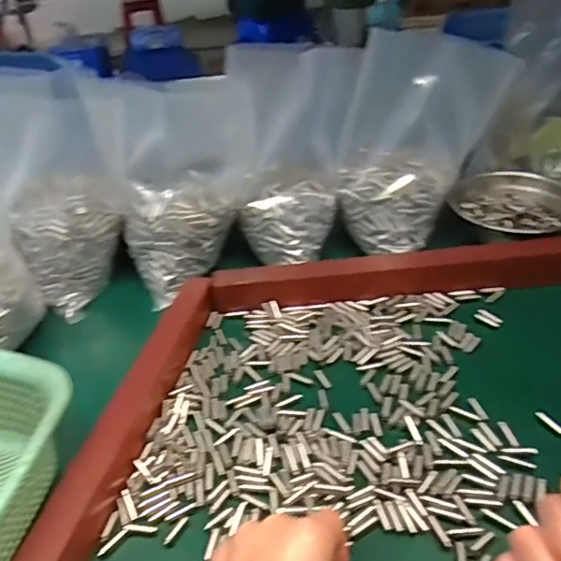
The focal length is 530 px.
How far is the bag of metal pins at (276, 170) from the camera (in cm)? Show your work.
Edges: (268, 43), (289, 264)
True size: about 22.0 cm
Size in pixels = sqrt((289 - 268)^2 + (264 - 43)^2) = 222 px
Distance = focal length * true size / size in pixels = 530 * 22.0 / 222 = 52.5 cm
